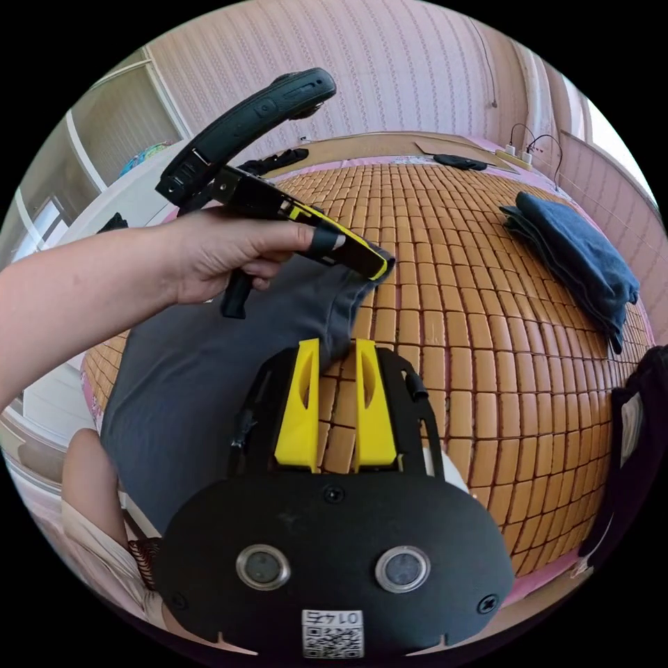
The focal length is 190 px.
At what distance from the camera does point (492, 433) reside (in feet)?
0.398

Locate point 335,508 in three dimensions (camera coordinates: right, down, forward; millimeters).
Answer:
(0, 44, 40)

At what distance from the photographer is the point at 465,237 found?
0.768 ft

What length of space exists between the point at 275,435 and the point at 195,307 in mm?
335

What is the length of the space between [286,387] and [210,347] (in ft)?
0.696

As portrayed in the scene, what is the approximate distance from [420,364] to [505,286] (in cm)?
16.1

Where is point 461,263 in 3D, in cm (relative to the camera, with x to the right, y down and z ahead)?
(16.6, -9.9, 21.3)

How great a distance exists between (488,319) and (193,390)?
361 mm

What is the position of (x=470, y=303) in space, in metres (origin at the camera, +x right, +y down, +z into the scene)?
(0.150, -0.040, 0.184)

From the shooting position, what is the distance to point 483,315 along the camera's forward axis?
17.3 centimetres

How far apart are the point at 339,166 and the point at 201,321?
645 millimetres

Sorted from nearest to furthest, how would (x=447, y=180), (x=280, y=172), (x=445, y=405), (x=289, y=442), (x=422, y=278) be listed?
1. (x=289, y=442)
2. (x=445, y=405)
3. (x=422, y=278)
4. (x=447, y=180)
5. (x=280, y=172)

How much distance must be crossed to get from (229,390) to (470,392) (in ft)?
0.802

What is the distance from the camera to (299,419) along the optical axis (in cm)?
7.0

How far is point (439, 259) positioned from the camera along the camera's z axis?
224 mm

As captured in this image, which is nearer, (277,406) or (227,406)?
(277,406)

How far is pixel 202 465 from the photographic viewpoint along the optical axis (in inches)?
6.29

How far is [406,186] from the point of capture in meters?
0.344

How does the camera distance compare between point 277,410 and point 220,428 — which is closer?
point 277,410

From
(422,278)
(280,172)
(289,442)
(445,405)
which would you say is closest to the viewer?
(289,442)

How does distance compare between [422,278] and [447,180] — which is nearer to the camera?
[422,278]

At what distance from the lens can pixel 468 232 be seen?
24.1 cm

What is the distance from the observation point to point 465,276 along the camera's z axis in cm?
20.2
